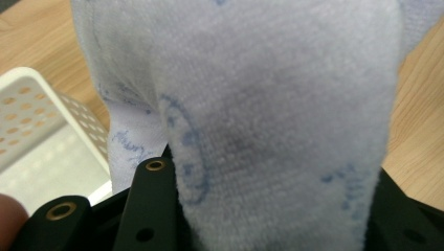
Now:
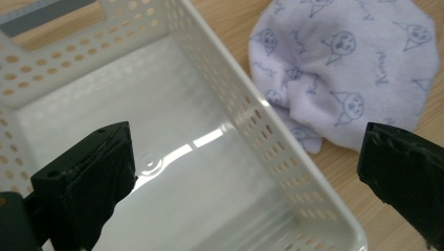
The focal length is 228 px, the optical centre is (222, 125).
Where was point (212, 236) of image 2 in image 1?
out of view
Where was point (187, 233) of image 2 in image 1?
out of view
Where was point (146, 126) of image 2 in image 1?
hidden
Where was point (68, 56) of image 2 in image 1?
out of view
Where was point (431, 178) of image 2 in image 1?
on the gripper
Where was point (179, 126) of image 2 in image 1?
hidden
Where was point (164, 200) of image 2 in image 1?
out of view
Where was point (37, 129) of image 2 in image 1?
out of view
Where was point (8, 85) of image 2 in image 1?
out of view
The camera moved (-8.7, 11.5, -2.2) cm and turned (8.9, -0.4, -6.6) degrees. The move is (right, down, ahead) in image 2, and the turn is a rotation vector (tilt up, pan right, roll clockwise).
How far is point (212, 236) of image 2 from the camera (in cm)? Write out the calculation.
In image 1: out of view, so can't triangulate
Estimated depth ~ 21.4 cm
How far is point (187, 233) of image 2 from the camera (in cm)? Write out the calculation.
In image 1: out of view, so can't triangulate
Estimated depth ~ 21.4 cm
